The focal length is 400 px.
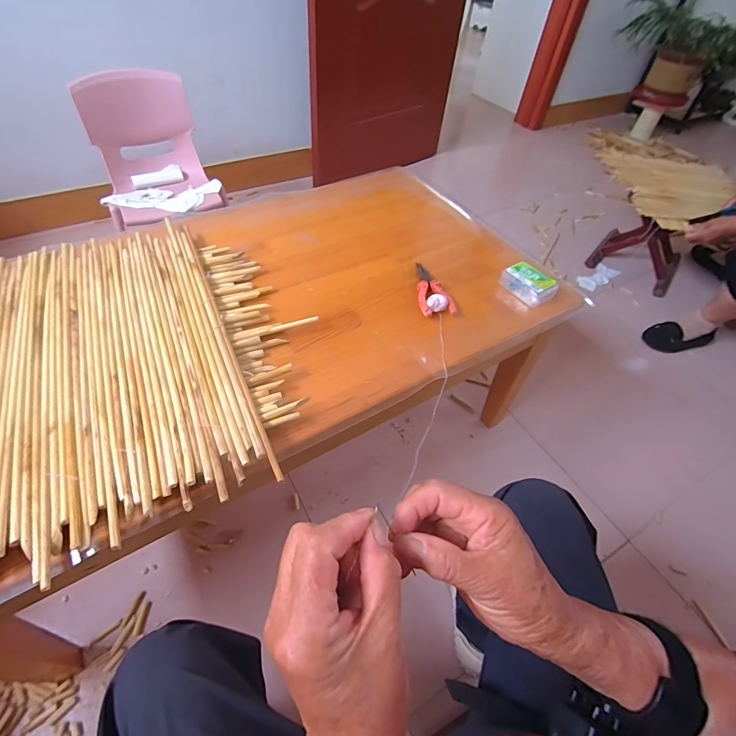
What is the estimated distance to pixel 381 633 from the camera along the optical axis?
19.5 cm

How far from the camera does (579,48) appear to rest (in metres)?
1.979

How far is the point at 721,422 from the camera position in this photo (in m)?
1.092

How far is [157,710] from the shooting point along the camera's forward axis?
1.147 feet

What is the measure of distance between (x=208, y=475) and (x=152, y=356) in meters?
0.204

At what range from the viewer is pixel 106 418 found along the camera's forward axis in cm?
48.0

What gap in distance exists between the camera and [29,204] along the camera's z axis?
52.67 inches

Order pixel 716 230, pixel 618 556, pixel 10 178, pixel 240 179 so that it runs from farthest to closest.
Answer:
pixel 240 179 > pixel 10 178 > pixel 716 230 > pixel 618 556

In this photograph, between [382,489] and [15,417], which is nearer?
[15,417]

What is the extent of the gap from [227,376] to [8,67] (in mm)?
1423

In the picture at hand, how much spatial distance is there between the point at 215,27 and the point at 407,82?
2.353 ft

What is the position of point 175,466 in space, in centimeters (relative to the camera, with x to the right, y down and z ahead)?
(-21.9, 11.2, 44.8)

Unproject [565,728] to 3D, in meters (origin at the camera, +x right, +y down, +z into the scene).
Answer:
(0.126, 0.233, 0.272)

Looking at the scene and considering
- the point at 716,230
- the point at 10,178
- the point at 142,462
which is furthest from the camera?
the point at 10,178

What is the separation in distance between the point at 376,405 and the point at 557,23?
7.118ft

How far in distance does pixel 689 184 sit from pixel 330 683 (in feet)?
5.181

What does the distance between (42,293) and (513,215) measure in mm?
1554

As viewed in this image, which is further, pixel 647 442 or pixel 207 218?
pixel 647 442

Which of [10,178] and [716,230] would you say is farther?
[10,178]

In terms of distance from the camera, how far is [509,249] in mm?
786

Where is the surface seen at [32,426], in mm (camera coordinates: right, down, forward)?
(-405, 70, 467)

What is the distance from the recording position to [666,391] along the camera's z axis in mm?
1149

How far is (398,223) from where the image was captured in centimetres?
85.3
